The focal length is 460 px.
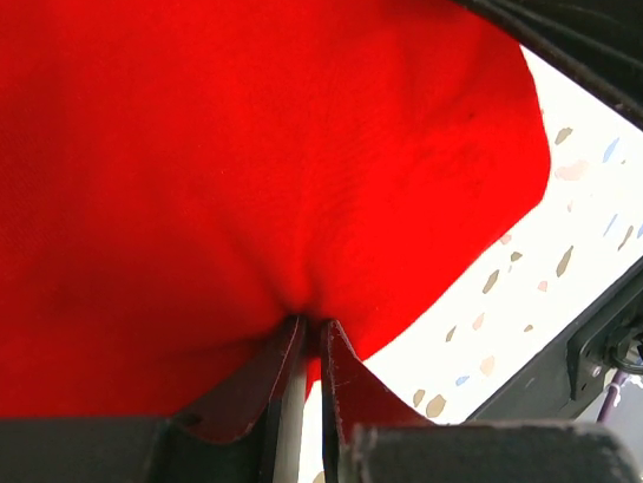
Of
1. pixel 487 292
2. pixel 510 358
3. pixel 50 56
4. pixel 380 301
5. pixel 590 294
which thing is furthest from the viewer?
pixel 590 294

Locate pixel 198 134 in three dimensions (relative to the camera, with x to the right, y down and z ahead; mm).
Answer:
(-31, -27, 116)

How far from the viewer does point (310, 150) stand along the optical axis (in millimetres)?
134

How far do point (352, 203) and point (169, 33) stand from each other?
0.226ft

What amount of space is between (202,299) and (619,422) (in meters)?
0.504

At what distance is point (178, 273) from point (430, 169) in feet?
0.286

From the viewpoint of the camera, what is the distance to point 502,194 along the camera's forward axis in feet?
0.585

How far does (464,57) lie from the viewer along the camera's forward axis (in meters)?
0.146

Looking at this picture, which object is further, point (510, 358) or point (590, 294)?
point (590, 294)

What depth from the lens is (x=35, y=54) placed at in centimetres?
9.7

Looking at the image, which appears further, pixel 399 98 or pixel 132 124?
pixel 399 98

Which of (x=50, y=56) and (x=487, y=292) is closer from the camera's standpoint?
(x=50, y=56)

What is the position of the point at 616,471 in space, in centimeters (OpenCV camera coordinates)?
(2.1, 1.7, 3.2)

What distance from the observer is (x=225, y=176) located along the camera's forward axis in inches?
4.86

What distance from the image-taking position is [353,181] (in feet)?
0.469

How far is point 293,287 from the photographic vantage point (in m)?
0.144

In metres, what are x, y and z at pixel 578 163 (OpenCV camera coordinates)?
(0.129, -0.039, 0.225)

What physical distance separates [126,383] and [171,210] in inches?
2.05

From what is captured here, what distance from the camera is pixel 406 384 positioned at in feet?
0.712

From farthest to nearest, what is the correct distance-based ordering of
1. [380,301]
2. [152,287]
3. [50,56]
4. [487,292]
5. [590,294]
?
[590,294], [487,292], [380,301], [152,287], [50,56]

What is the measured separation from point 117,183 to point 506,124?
0.426 ft

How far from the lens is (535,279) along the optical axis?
0.812 feet

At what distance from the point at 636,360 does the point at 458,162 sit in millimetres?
312
